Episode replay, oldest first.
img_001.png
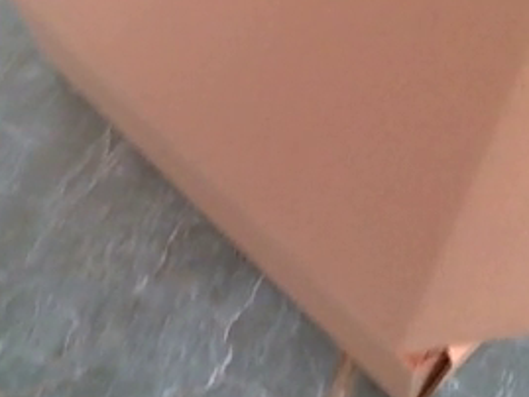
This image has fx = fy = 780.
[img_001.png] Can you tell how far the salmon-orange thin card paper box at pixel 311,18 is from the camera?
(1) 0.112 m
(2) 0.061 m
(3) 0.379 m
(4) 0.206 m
(1) 0.112 m
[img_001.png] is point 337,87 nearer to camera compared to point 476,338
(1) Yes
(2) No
(1) Yes
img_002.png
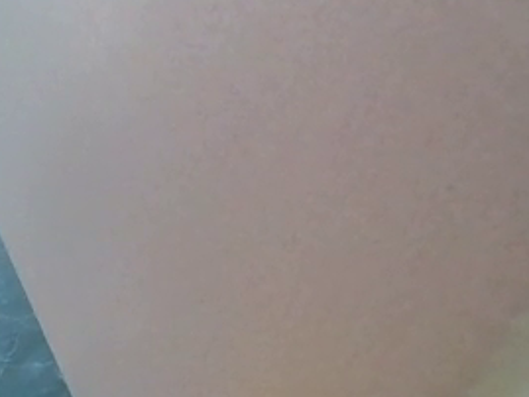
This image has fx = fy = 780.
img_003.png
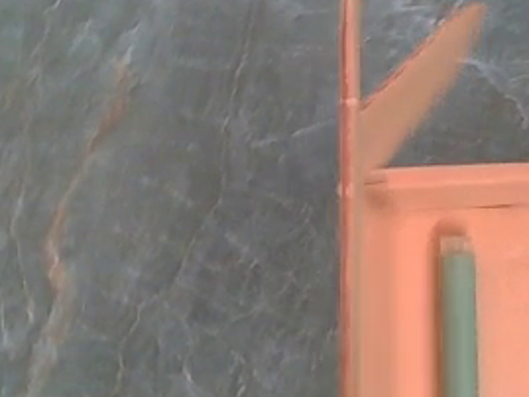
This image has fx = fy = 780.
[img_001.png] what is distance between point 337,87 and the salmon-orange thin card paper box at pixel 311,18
0.011 m
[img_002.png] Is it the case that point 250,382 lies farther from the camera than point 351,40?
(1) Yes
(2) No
(1) Yes
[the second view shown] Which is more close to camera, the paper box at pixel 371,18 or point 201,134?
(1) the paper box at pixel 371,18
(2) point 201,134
(1) the paper box at pixel 371,18
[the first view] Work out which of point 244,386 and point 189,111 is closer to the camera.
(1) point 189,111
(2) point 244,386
(1) point 189,111
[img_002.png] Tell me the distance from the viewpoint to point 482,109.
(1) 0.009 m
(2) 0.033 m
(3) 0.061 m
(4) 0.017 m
(3) 0.061 m
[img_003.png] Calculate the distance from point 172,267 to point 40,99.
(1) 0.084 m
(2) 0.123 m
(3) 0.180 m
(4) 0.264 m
(1) 0.084 m
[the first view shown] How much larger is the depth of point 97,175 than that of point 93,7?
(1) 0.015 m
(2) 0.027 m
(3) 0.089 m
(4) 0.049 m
(4) 0.049 m
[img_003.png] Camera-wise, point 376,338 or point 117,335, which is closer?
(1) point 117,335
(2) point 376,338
(2) point 376,338
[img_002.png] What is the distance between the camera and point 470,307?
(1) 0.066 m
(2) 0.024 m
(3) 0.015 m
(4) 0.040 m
(1) 0.066 m
